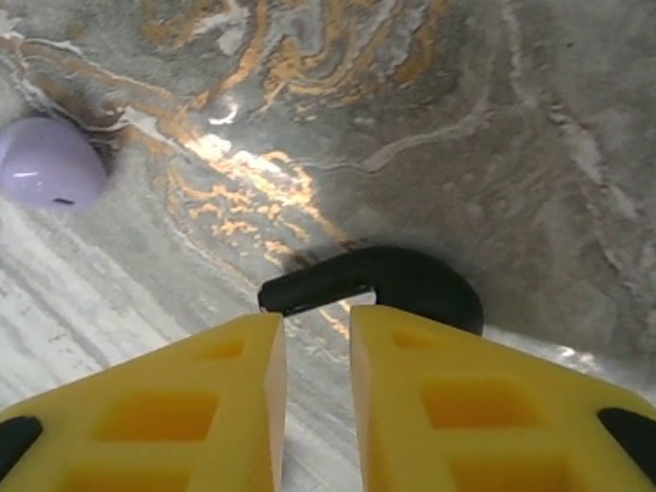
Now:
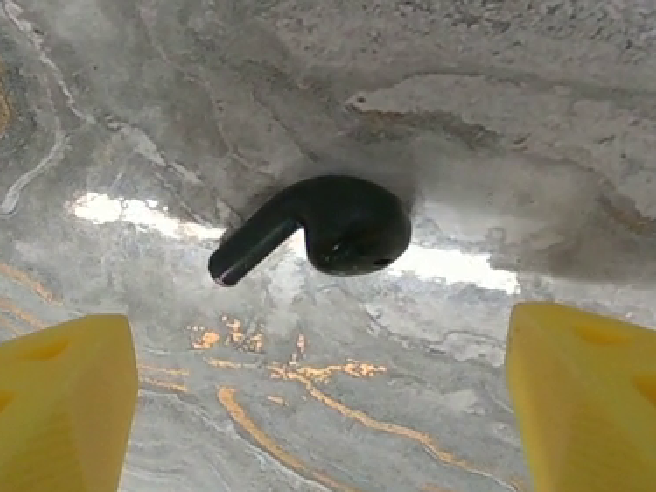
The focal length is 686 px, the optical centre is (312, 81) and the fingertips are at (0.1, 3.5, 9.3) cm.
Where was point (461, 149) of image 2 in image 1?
out of view
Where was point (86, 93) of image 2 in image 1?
[541, 71]
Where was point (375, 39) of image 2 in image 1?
out of view
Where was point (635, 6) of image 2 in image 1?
out of view
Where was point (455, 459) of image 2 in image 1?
out of view
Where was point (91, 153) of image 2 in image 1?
[511, 139]
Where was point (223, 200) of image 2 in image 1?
[654, 246]
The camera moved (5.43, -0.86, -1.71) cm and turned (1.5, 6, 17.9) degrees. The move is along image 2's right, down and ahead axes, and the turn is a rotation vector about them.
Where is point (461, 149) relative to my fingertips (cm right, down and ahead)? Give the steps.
Match in image 1: out of view, so can't triangulate
Depth: about 10.1 cm
Right of the camera = (x - centre x) * depth / focal length = (461 - 312) * 10.1 / 686 = 2.2 cm
Down from the camera = (y - centre y) * depth / focal length = (149 - 81) * 10.1 / 686 = 1.0 cm
Offset = (right, down, depth) - fingertips = (2.2, 1.0, 10.1) - (0.1, 3.5, 9.3) = (2.1, -2.5, 0.8) cm
Between the fingers? no
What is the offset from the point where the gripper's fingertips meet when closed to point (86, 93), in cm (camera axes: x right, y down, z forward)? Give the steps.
Match in image 1: (541, 71)
Lens distortion: small
With the camera's turn undone = (541, 71) rotated by (-1.5, -6, -17.9) degrees = (454, 32)
Disparity in x = 454 - 86 = 368 px
Pixels from centre = 454 - 312 = 142 px
Depth = (focal length * move right - pixels from centre * move ahead) / disparity = (686 * 5.43 - 142 * (-1.71)) / 368 = (3724.98 - (-242.82)) / 368 = 3967.8 / 368 = 10.8 cm
Right of the camera = (x - centre x) * depth / focal length = (86 - 312) * 10.8 / 686 = -3.6 cm
Down from the camera = (y - centre y) * depth / focal length = (93 - 81) * 10.8 / 686 = 0.2 cm
Offset = (right, down, depth) - fingertips = (-3.6, 0.2, 10.8) - (0.1, 3.5, 9.3) = (-3.7, -3.3, 1.5) cm
Between the fingers? no
